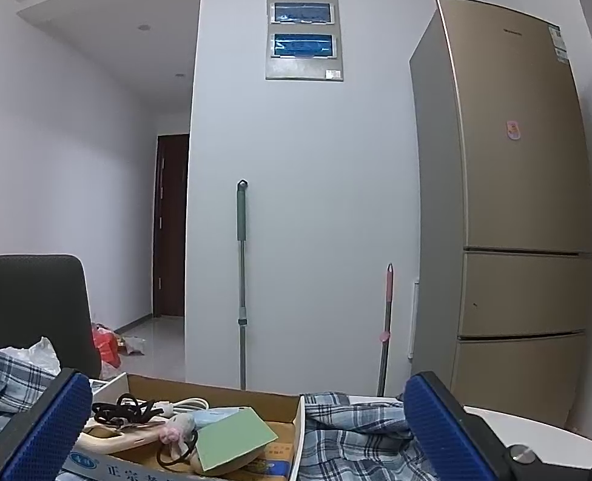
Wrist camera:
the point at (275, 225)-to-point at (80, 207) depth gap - 1.1 metres
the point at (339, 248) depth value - 1.5 metres
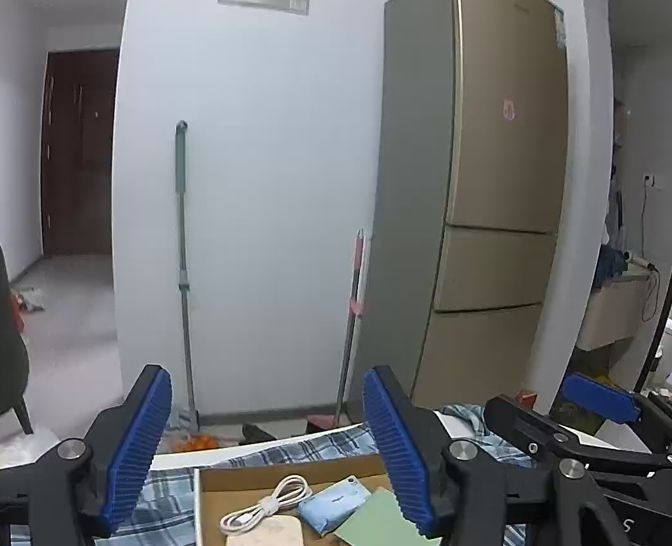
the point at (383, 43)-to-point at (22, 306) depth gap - 0.8 metres
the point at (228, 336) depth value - 1.4 metres
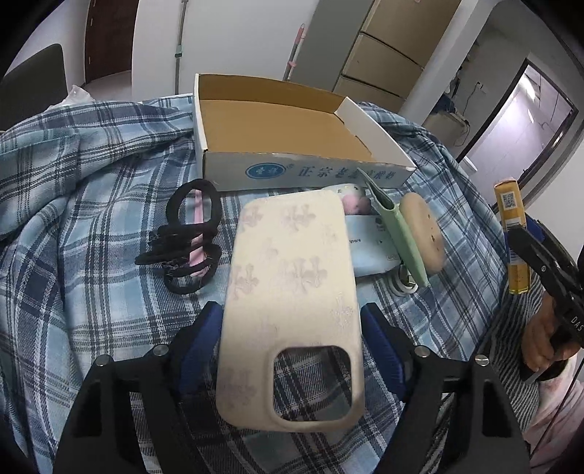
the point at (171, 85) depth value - 0.8 metres
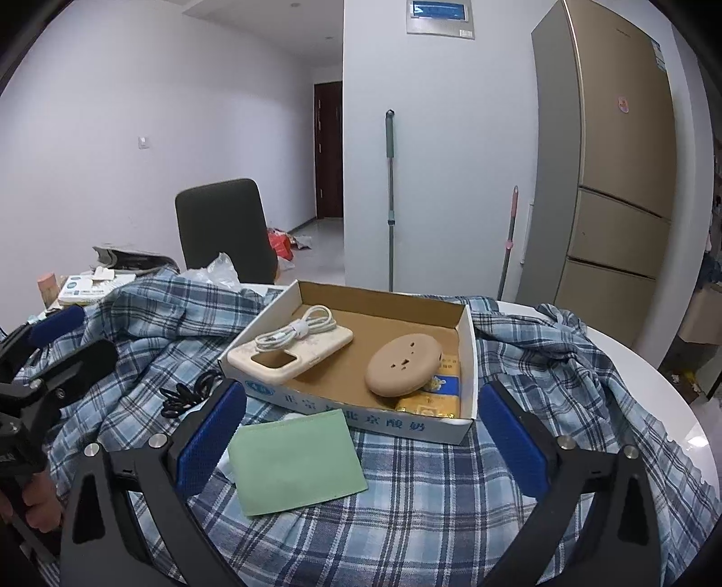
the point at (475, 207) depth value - 1.2 metres
